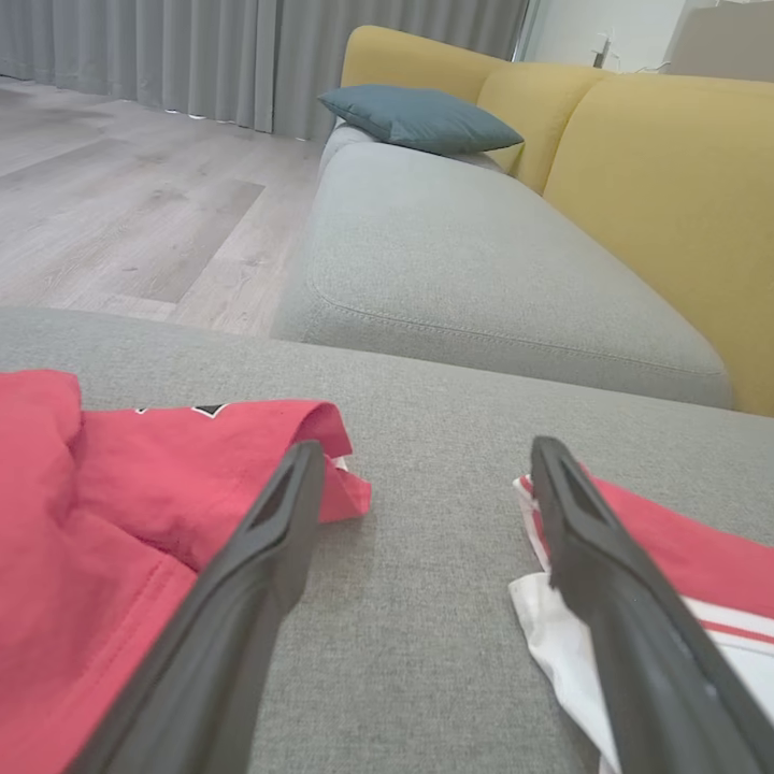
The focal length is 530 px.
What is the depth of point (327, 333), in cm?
54.4
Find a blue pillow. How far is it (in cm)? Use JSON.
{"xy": [420, 119], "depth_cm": 147.9}
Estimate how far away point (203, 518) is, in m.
0.181
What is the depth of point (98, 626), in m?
0.156
